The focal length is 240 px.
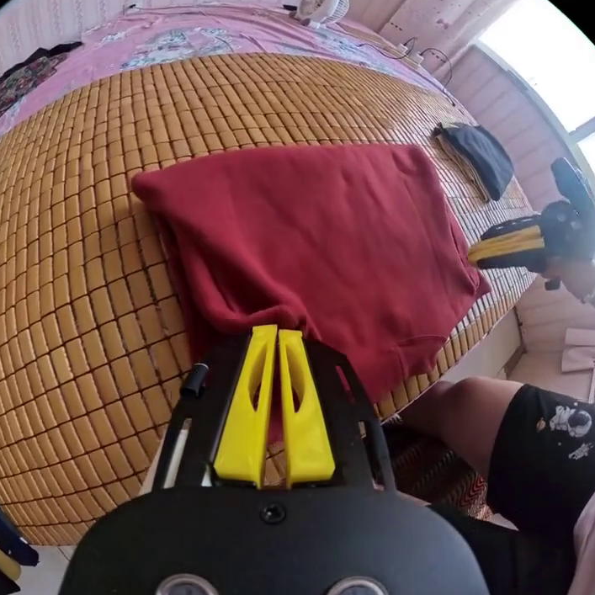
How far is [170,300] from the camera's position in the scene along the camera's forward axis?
0.298 m

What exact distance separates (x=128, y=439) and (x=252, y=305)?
255 mm

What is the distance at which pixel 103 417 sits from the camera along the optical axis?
0.225m

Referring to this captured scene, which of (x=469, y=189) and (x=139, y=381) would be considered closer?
(x=139, y=381)

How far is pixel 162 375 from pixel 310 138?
55.6cm

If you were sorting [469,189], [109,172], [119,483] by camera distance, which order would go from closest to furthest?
[119,483] < [109,172] < [469,189]

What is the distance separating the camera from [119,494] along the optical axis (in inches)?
7.73

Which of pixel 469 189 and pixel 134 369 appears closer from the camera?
pixel 134 369

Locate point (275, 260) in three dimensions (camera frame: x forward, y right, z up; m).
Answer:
(0.331, -0.030, 0.052)

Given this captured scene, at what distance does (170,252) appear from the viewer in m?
0.311

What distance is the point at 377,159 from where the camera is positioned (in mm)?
431

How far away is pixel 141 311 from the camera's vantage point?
0.919 ft

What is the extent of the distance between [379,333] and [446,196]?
494mm

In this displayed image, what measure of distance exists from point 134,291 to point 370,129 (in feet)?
2.300

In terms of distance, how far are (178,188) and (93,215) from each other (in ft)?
0.559

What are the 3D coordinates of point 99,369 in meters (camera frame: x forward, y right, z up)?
(0.241, -0.268, -0.091)

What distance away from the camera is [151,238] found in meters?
0.310

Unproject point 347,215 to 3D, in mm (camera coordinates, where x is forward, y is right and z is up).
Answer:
(387, 86, 140)

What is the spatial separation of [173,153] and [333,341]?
44.1cm

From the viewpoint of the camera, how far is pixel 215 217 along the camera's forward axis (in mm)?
300

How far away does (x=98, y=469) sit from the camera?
0.197 metres

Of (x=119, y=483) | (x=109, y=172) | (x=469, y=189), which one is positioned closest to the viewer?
(x=119, y=483)
